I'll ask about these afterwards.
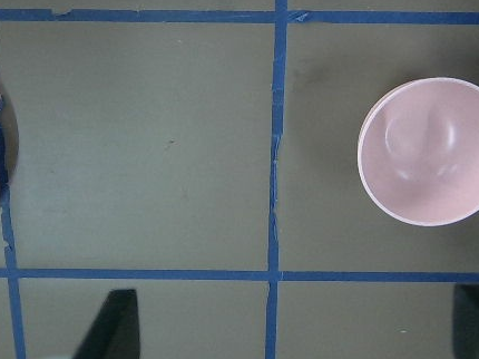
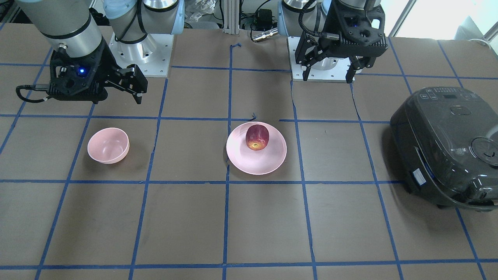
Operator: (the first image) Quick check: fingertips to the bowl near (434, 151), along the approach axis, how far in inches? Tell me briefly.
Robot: Close to 11.4 inches.
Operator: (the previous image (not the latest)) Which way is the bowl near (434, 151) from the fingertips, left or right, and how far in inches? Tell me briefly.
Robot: It's 5.6 inches to the right.
